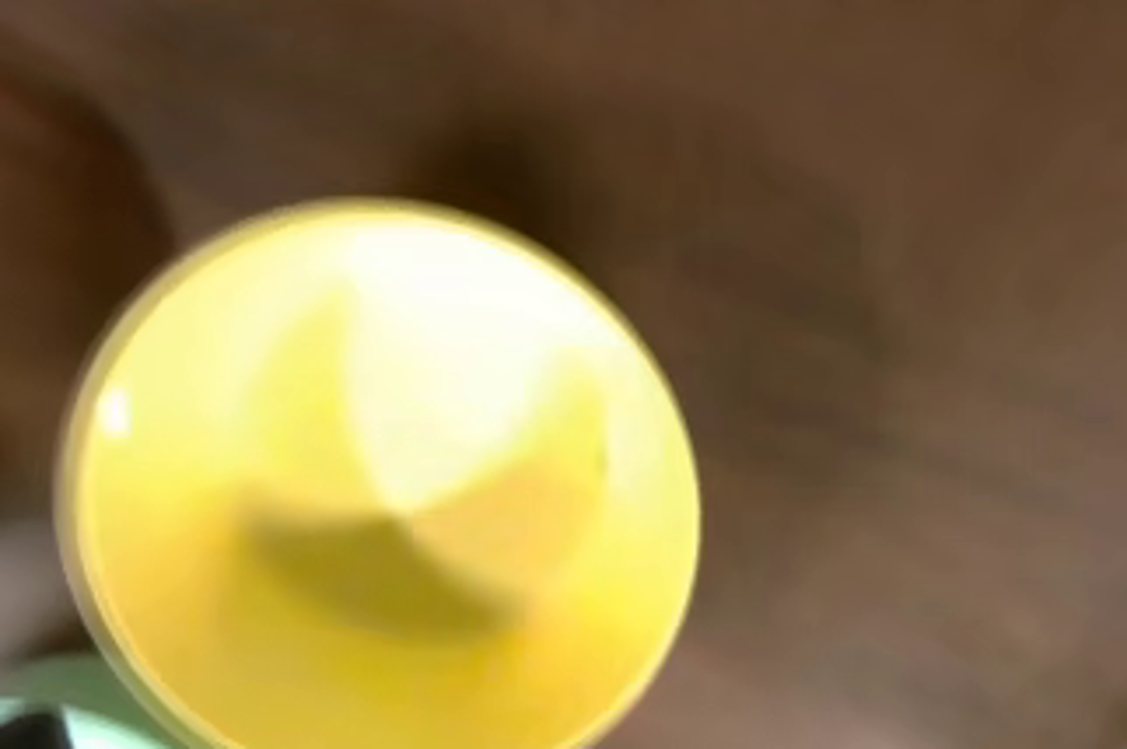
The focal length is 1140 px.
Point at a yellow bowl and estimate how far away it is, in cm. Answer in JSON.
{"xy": [383, 481], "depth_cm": 25.6}
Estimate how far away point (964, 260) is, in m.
0.249
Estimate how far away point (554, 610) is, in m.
0.255
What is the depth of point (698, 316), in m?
0.251
